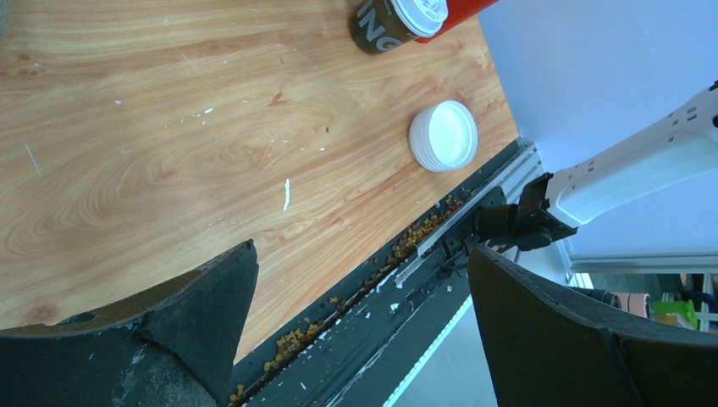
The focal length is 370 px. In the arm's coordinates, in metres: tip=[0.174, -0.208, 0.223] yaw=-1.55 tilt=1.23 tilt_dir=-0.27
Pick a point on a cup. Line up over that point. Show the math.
Cup: pixel (387, 21)
Going straight down, the gripper lands at: (201, 270)
Offset right in the image: about 0.149 m
Offset up in the image: about 0.282 m
Image right, in the arm's axes = (cos(yaw), sin(yaw)) = (cos(-1.55), sin(-1.55)) = (0.021, -1.000)
Image up, in the arm's axes = (-sin(yaw), cos(yaw)) = (1.000, 0.021)
Move = offset right * image right + offset up * image up = 0.149 * (0.021, -1.000) + 0.282 * (1.000, 0.021) = (0.285, -0.143) m
New position = tip + move = (0.174, -0.208) + (0.285, -0.143) = (0.459, -0.351) m
Distance to move = sqrt(0.285^2 + (-0.143)^2) = 0.319 m
Lined up already (within 0.02 m)? 0.319 >= 0.02, so no
